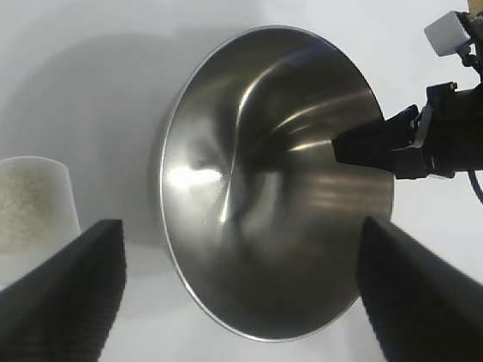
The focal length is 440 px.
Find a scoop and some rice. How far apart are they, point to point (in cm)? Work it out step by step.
Scoop: pixel (2, 255), depth ≈ 31.7 cm
Rice: pixel (10, 198), depth ≈ 31.9 cm
Difference across the image ≈ 4.0 cm
Depth difference = 31.9 − 31.7 = 0.2 cm
Distance = √(difference across the image² + depth difference²) = √(4.0² + 0.2²) = 4.0 cm
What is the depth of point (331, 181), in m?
0.387
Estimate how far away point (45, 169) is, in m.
0.335
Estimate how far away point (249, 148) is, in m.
0.393
